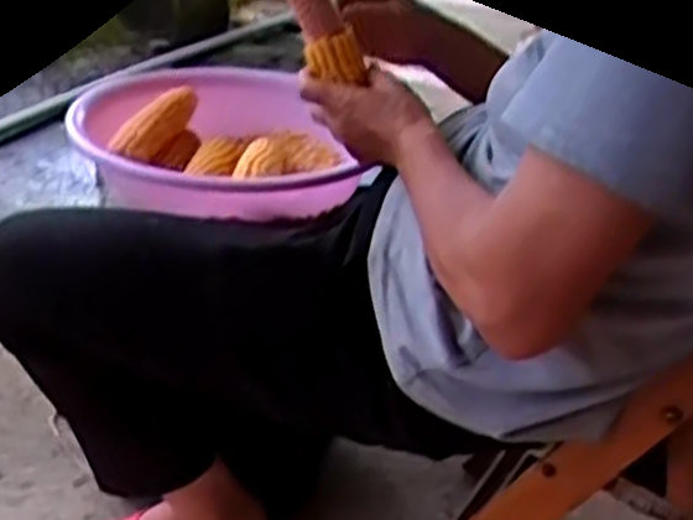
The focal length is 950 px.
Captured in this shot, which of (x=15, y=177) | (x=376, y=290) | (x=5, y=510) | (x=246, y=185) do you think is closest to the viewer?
(x=376, y=290)

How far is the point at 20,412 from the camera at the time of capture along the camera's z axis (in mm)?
1283

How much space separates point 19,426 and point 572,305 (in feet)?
2.877

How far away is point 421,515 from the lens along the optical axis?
3.787ft

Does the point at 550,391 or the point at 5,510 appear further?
the point at 5,510

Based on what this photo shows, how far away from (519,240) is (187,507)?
1.861 ft

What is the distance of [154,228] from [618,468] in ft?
1.399

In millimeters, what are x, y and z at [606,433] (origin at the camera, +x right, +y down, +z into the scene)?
(206, 137, 749)

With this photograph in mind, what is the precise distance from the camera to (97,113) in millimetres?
1014

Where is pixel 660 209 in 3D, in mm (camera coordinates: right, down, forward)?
(191, -30, 577)

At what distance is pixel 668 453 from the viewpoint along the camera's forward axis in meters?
0.742

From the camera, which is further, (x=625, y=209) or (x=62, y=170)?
(x=62, y=170)

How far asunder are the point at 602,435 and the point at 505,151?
0.776ft

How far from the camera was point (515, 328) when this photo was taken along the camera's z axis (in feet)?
2.036

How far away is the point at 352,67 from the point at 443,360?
283 mm

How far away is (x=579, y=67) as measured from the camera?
1.828ft

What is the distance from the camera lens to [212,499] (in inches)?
39.85

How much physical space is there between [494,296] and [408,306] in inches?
5.68

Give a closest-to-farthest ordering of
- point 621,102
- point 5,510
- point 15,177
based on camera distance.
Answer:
point 621,102
point 5,510
point 15,177

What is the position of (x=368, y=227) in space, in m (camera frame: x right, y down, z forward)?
(0.018, -0.027, 0.786)

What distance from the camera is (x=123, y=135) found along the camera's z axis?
39.58 inches

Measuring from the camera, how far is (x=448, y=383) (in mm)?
729
